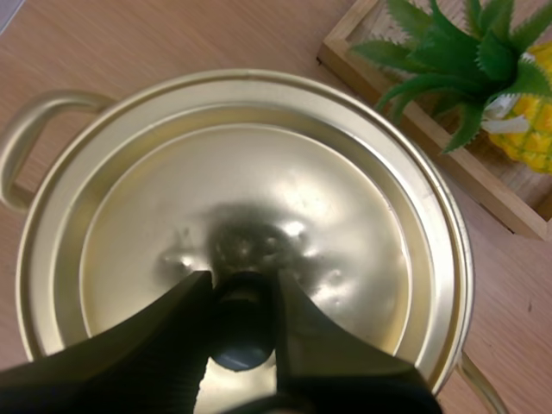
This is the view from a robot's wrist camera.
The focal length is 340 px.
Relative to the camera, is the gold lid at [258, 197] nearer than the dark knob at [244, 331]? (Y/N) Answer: N
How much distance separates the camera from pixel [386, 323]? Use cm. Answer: Around 13.9 cm.
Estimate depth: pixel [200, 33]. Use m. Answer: Looks like 0.190 m.
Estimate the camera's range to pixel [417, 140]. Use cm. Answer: About 18.5 cm from the camera.
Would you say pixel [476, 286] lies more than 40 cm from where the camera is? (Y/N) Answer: N
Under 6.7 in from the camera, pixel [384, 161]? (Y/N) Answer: Y
